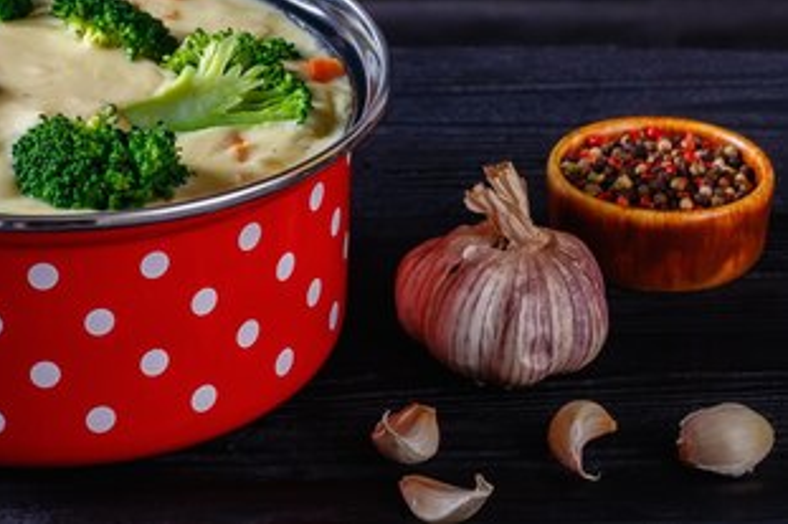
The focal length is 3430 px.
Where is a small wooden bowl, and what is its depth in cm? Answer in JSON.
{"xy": [665, 229], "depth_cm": 95.1}
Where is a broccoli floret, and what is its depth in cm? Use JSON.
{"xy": [226, 92], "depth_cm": 93.1}
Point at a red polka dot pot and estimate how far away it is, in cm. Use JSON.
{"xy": [29, 282], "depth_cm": 85.1}
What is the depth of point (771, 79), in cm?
109.0
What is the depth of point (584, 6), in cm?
160.0
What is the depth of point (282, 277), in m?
0.884
